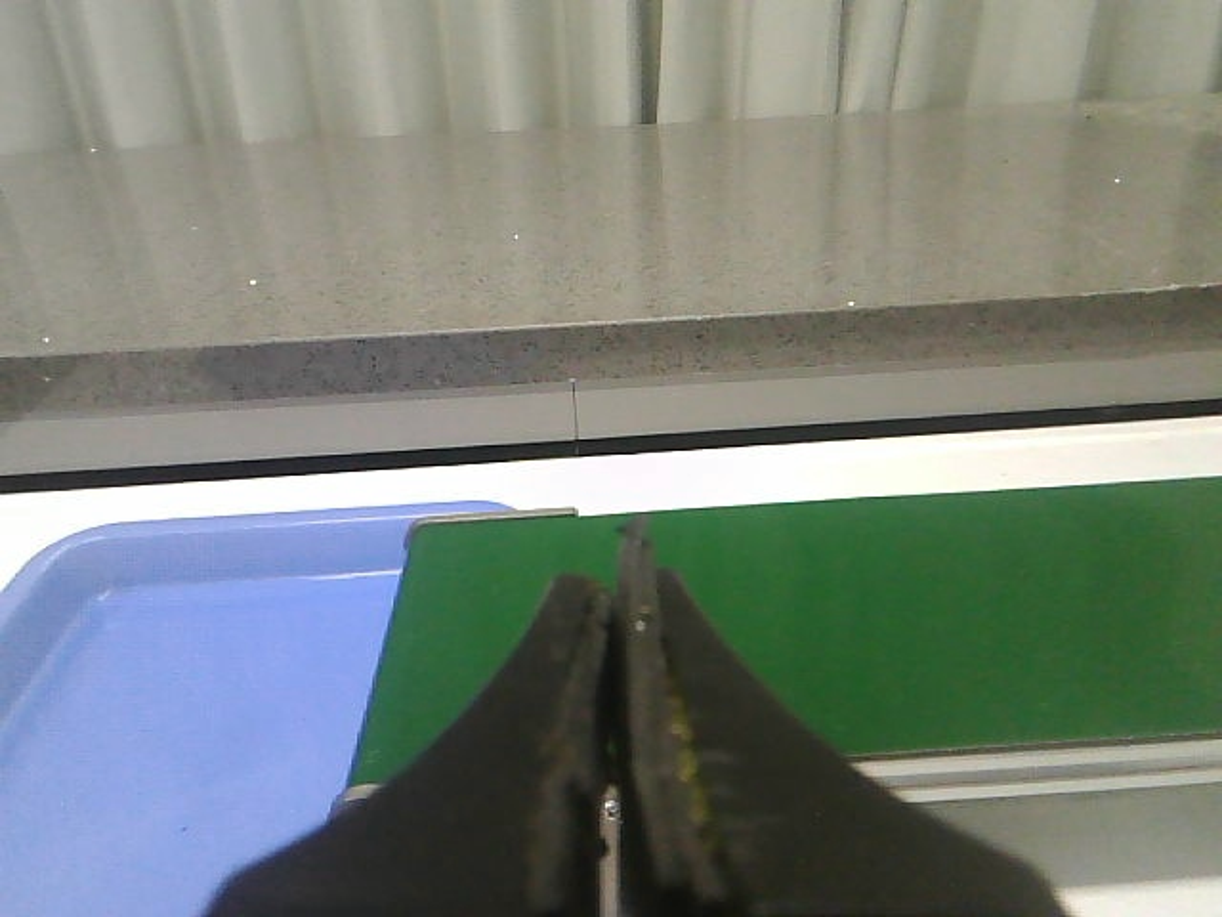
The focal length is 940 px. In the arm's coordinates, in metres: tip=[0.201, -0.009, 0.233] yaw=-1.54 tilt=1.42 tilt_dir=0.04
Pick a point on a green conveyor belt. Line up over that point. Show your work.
Green conveyor belt: at (1012, 616)
Going straight down, the gripper lands: below the image
Error right in the image ≈ 0.154 m
Error up in the image ≈ 0.194 m
Image right, in the arm's axes = (cos(yaw), sin(yaw)) = (cos(-1.54), sin(-1.54)) = (0.031, -1.000)
Image up, in the arm's axes = (-sin(yaw), cos(yaw)) = (1.000, 0.031)
Move = error right × image right + error up × image up = 0.154 × (0.031, -1.000) + 0.194 × (1.000, 0.031) = (0.199, -0.148) m
New position = tip + move = (0.201, -0.009) + (0.199, -0.148) = (0.400, -0.157) m
Distance to move = √(0.199² + (-0.148)²) = 0.248 m
Lined up to begin with (within 0.02 m)? 0.248 ≥ 0.02, so no
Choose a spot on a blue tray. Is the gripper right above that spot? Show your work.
Blue tray: at (188, 660)
Going straight down, the gripper lands: below the image
Error right in the image ≈ -0.203 m
Error up in the image ≈ 0.258 m
Image right, in the arm's axes = (cos(yaw), sin(yaw)) = (cos(-1.54), sin(-1.54)) = (0.031, -1.000)
Image up, in the arm's axes = (-sin(yaw), cos(yaw)) = (1.000, 0.031)
Move = error right × image right + error up × image up = -0.203 × (0.031, -1.000) + 0.258 × (1.000, 0.031) = (0.252, 0.211) m
New position = tip + move = (0.201, -0.009) + (0.252, 0.211) = (0.453, 0.202) m
Distance to move = √(0.252² + 0.211²) = 0.329 m
Lined up (within 0.02 m)? 0.329 ≥ 0.02, so no
